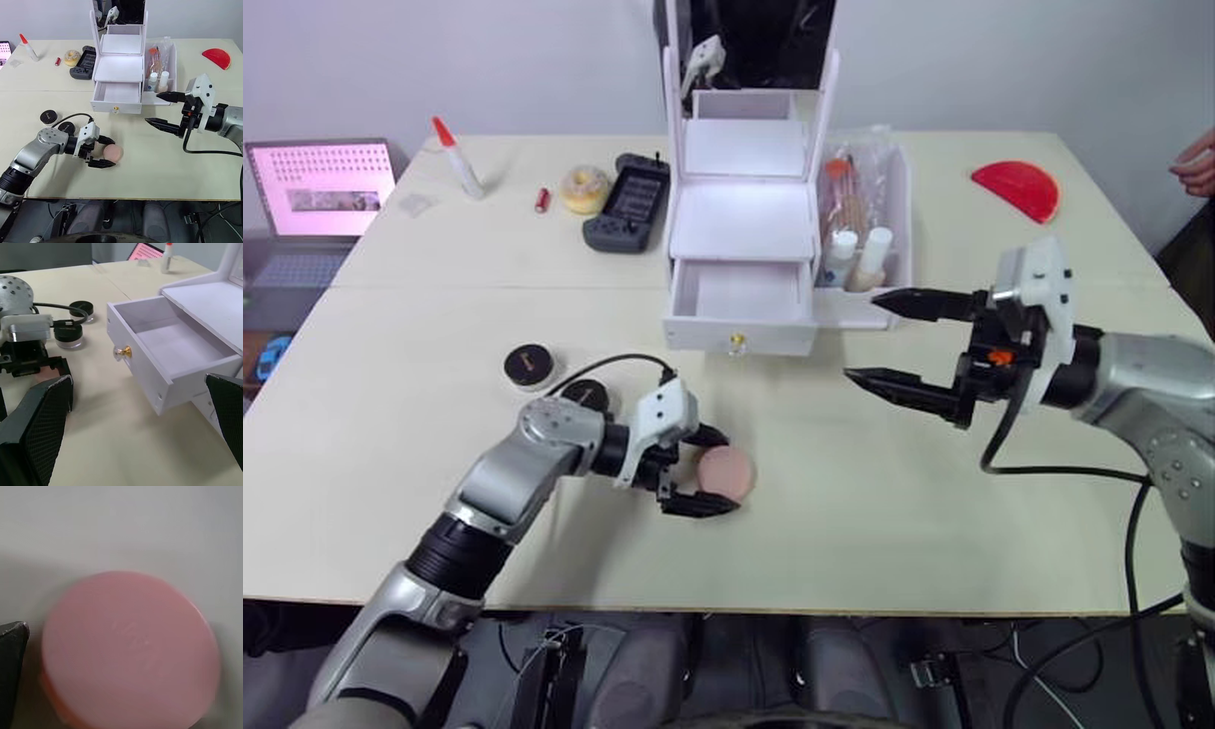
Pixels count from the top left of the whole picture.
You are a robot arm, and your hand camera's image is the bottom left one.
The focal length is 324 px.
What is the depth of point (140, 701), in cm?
8.4
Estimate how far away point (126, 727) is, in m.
0.081
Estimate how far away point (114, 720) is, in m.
0.081
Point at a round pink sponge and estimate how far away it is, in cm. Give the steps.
Pixel: (130, 656)
Edge pixels: (41, 655), (220, 663)
Span in pixels = √((220 - 41)² + (663 - 655)²) = 179 px
True span ≈ 5.1 cm
Distance = focal length × true span / span in pixels = 324 × 5.1 / 179 = 9.2 cm
